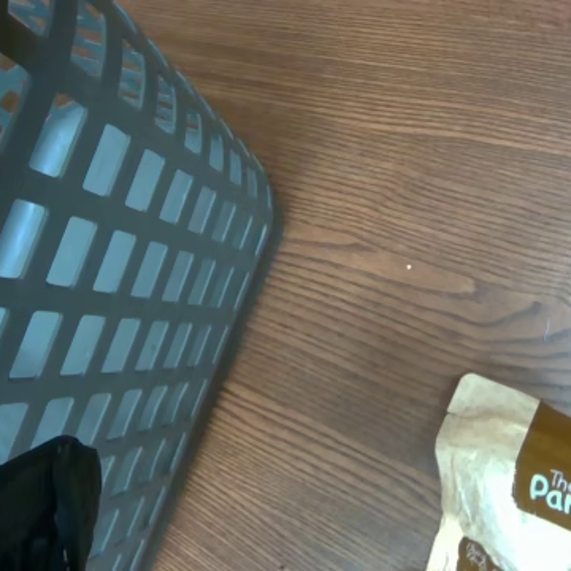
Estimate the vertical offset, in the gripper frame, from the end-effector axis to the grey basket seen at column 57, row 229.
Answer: Up 12 millimetres.
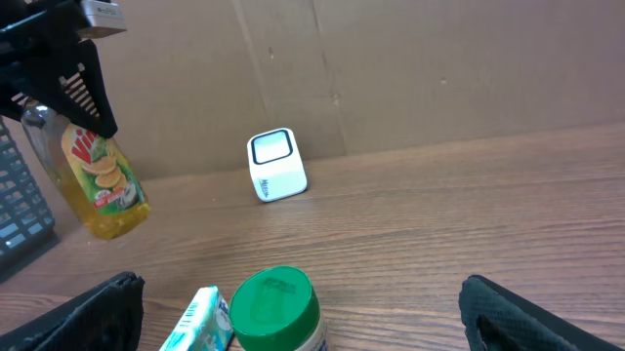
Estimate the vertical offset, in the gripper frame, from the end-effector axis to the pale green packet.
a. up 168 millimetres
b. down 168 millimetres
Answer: b. down 168 millimetres
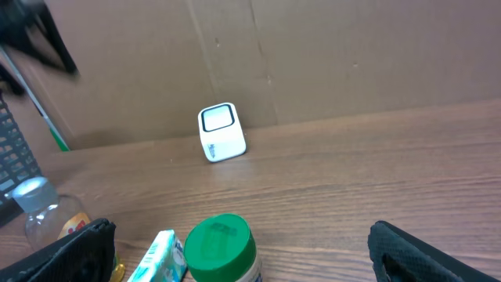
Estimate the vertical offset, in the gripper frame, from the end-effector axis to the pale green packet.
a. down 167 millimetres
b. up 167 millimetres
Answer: a. down 167 millimetres
